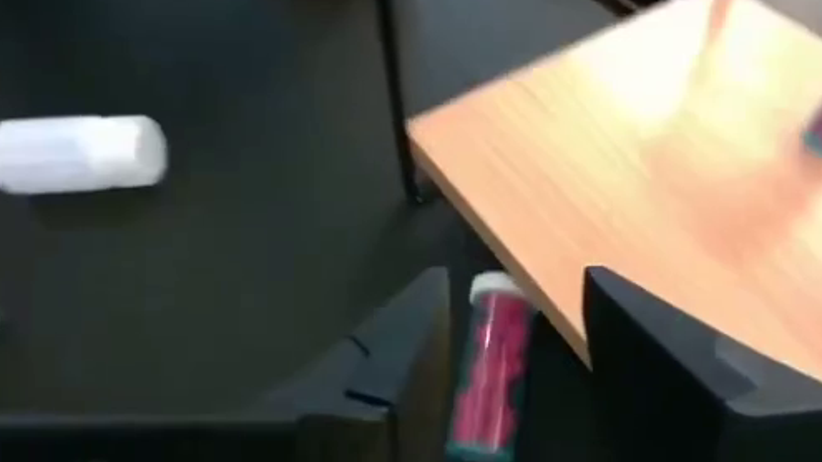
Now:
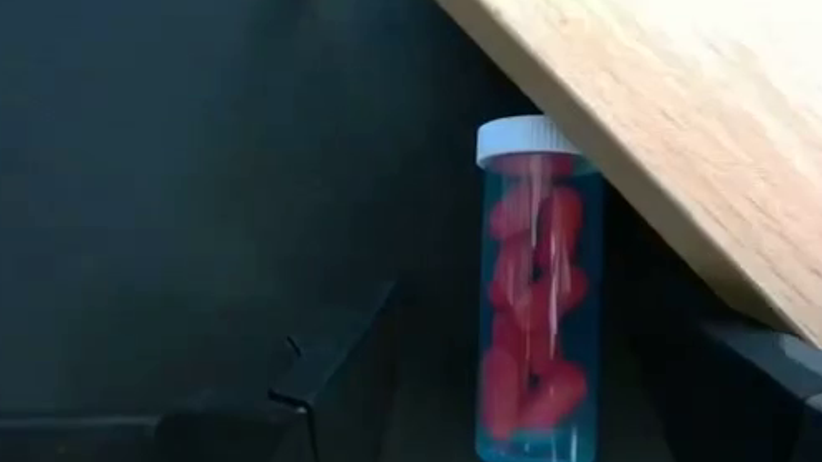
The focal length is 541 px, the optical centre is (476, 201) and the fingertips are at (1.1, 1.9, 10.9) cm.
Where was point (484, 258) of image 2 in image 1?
[467, 351]
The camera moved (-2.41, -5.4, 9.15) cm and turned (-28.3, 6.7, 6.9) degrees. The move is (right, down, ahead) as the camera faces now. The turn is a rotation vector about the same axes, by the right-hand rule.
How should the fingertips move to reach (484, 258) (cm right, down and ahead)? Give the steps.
Match in image 1: (467, 351)
Lens distortion: small
Corrected for the turn = (467, 351) rotated by (28.3, -6.7, -6.9) degrees = (404, 82)
Disparity in y = 82 - 258 = -176 px
Pixels from centre = 82 - 201 = -119 px
Depth = (focal length · move down - pixels from centre · move ahead) / disparity = (541 · (-5.4) - (-119) · 9.15) / (-176) = (-2921.4 - (-1088.85)) / (-176) = -1832.55 / (-176) = 10.4 cm
Right of the camera = (x - centre x) · depth / focal length = (484 - 476) · 10.4 / 541 = 0.2 cm
Down from the camera = (y - centre y) · depth / focal length = (258 - 201) · 10.4 / 541 = 1.1 cm
Offset = (right, down, depth) - fingertips = (0.2, 1.1, 10.4) - (1.1, 1.9, 10.9) = (-0.9, -0.8, -0.5) cm
If I closed now, would that point be between the fingertips? yes
